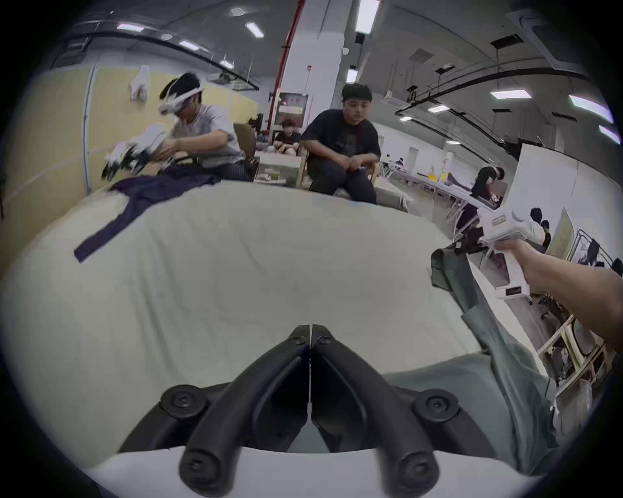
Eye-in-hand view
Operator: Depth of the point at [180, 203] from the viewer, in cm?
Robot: 52.2
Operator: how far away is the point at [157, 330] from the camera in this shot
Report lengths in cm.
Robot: 18.3
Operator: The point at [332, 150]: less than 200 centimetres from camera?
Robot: yes
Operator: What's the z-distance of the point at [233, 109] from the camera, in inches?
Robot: 78.8
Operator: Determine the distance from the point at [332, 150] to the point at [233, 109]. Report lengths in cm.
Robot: 208.2
